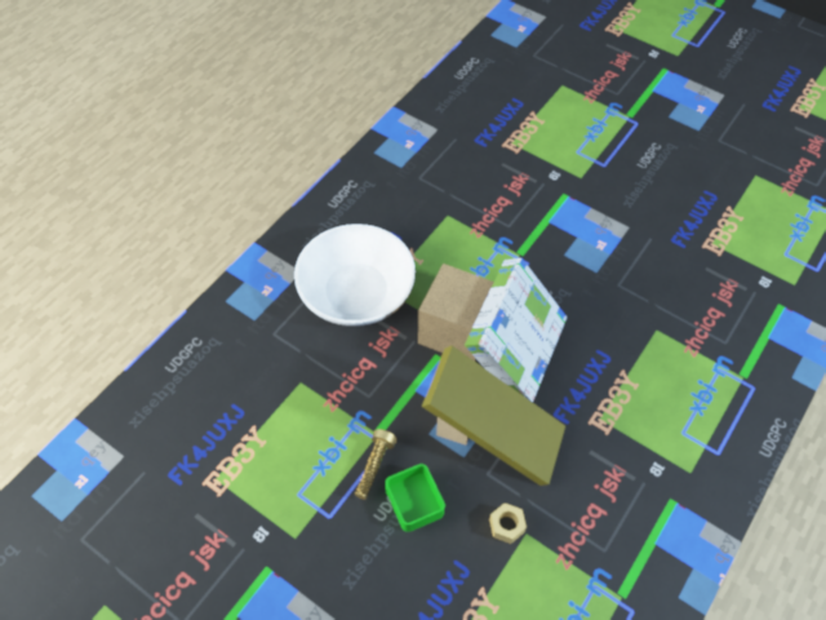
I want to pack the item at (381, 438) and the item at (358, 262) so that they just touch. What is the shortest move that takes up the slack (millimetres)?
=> 152 millimeters
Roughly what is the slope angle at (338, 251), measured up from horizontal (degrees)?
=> 40 degrees
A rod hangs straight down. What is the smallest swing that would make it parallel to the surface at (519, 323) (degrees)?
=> 39 degrees
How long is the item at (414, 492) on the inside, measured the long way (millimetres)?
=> 61 millimeters
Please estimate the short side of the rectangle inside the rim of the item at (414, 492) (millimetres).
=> 52 millimeters
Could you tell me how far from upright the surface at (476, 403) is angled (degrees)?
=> 55 degrees
